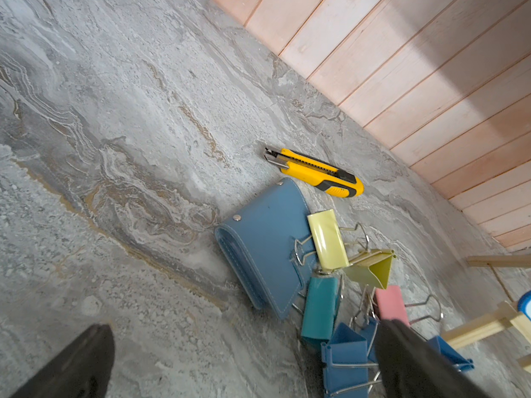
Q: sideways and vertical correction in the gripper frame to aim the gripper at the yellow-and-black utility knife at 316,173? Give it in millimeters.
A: It's 80 mm to the right and 60 mm down.
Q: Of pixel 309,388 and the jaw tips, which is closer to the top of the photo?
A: The jaw tips are closer to the top edge than pixel 309,388.
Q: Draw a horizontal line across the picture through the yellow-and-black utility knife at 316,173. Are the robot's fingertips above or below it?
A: The robot's fingertips appear below the yellow-and-black utility knife at 316,173 in the picture.
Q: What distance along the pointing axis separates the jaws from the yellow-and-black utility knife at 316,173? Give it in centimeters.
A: I'd say 21.9 cm.
